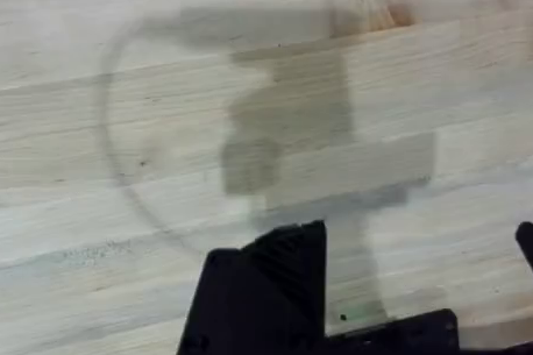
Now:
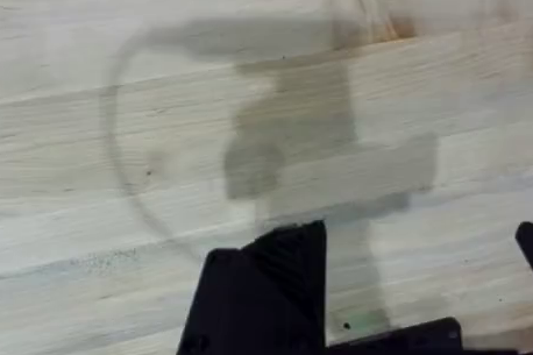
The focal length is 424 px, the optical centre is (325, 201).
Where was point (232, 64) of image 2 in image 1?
[226, 53]
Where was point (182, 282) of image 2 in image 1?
[176, 273]
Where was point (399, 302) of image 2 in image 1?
[396, 293]
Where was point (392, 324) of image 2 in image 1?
[389, 315]
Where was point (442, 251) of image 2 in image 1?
[439, 243]
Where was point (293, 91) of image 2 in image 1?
[289, 80]
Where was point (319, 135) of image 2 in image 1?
[316, 125]
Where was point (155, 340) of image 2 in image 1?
[150, 332]
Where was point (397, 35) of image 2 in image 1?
[395, 23]
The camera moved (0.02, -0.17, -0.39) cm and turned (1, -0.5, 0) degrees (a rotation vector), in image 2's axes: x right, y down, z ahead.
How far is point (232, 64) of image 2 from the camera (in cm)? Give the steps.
Same point in image 1: (226, 53)
Lens distortion: small
Without the rotation = (226, 53) rotated by (-1, 0.5, 0) degrees = (230, 62)
Parallax in x = 230 - 232 = -2 px, too small to triangulate
Depth ~ 35.5 cm
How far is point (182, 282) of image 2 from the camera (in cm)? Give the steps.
Same point in image 1: (176, 273)
Lens distortion: small
Without the rotation = (176, 273) rotated by (-1, 0.5, 0) degrees = (180, 280)
Parallax in x = 180 - 182 = -2 px, too small to triangulate
Depth ~ 40.0 cm
